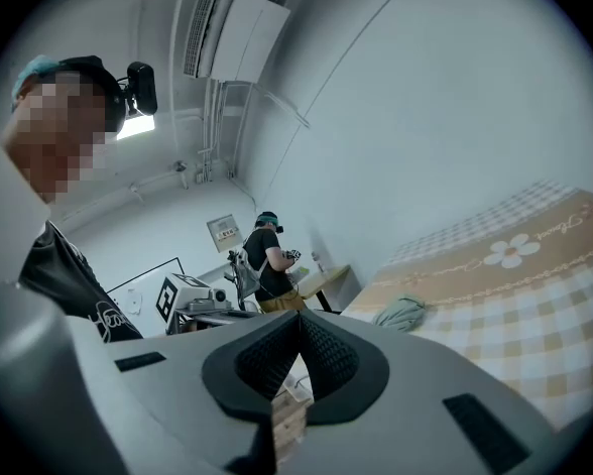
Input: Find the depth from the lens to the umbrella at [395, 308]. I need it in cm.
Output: around 31.7 cm
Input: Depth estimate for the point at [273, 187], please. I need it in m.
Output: around 1.993 m
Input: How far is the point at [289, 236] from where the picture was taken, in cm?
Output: around 214.3 cm
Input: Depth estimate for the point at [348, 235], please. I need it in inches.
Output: around 53.8 in
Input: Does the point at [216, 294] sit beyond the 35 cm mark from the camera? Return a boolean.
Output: false
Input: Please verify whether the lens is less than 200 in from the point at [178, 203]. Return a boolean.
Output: true
